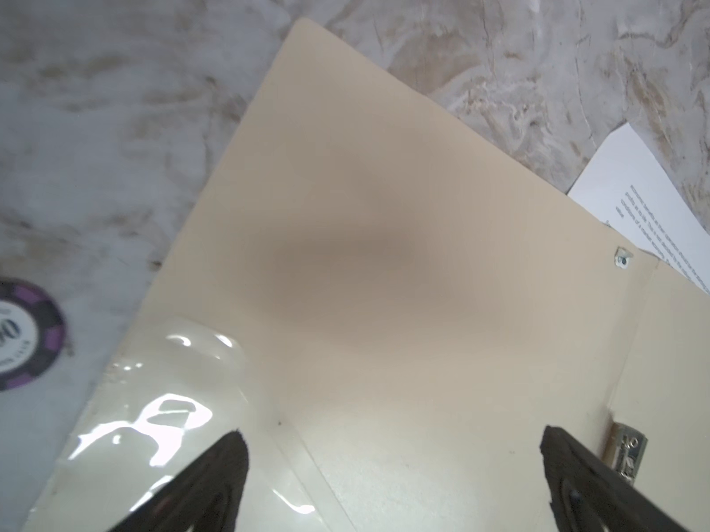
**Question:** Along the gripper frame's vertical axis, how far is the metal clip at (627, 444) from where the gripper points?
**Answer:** 87 millimetres down

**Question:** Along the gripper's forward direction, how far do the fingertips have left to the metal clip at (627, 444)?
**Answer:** approx. 64 millimetres

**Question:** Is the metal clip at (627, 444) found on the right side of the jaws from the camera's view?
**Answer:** yes

